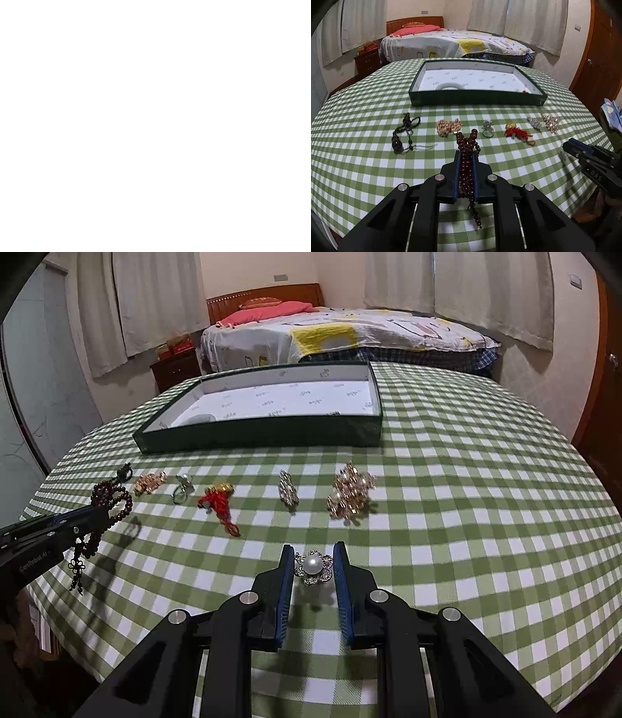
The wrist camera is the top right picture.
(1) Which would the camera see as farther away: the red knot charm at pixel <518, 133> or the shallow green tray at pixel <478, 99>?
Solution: The shallow green tray is the more distant one.
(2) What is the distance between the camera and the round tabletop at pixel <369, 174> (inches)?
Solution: I'd estimate 4.7 in.
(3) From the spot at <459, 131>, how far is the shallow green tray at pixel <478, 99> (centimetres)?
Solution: 8.4 cm or so.
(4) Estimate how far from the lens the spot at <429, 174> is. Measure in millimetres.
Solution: The depth is 140 mm.
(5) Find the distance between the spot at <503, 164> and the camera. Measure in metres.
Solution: It's about 0.158 m away.
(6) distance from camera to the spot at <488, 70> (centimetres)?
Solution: Its depth is about 39.3 cm.
